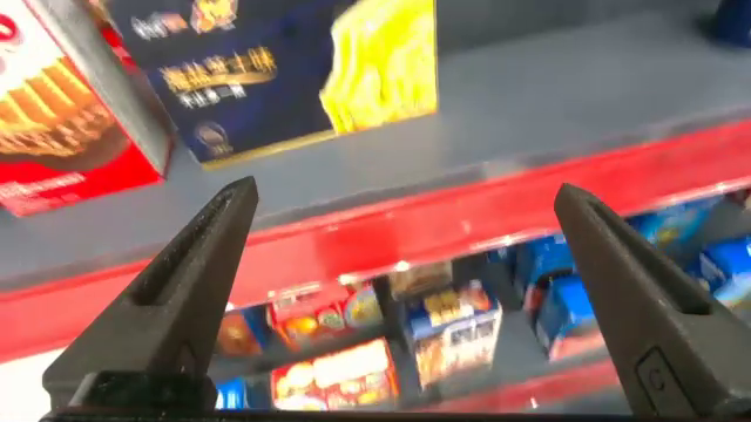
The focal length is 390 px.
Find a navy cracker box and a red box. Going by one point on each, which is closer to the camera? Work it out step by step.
Navy cracker box: pixel (279, 74), depth ≈ 21.5 cm
Red box: pixel (345, 380), depth ≈ 45.6 cm
Depths: 21.5 < 45.6
Closer to the camera: navy cracker box
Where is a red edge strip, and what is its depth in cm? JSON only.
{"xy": [454, 222], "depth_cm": 21.9}
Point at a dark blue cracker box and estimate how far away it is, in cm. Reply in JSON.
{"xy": [567, 329], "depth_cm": 46.3}
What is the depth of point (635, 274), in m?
0.084
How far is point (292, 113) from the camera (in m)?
0.235
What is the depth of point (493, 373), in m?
0.520
